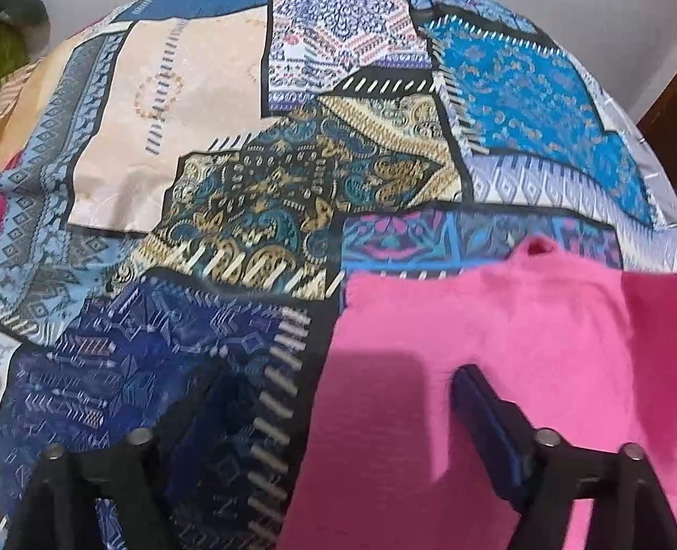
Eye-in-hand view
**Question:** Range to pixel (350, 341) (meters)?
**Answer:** 0.122 m

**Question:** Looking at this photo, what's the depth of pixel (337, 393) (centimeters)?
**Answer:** 10.9 cm

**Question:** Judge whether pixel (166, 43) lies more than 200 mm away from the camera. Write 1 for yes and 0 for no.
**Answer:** 1

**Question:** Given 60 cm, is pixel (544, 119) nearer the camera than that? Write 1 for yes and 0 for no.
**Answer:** 1

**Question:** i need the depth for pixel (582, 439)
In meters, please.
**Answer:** 0.090 m

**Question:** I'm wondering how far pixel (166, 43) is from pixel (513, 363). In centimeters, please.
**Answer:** 39.9 cm

